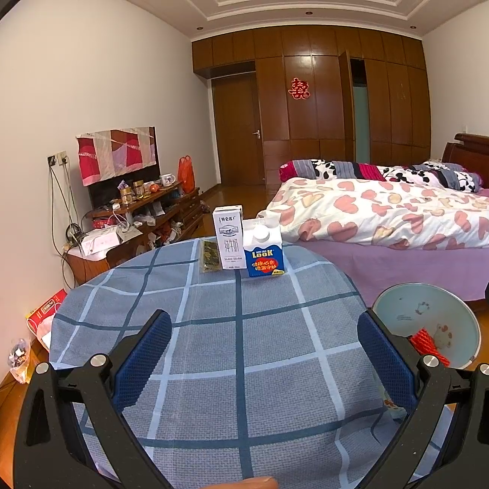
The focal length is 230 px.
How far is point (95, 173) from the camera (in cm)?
124.0
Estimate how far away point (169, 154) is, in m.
2.489
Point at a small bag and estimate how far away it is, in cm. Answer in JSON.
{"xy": [185, 167], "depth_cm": 206.9}
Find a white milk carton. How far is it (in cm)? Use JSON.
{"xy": [226, 216], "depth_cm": 44.2}
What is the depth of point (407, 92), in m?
2.430
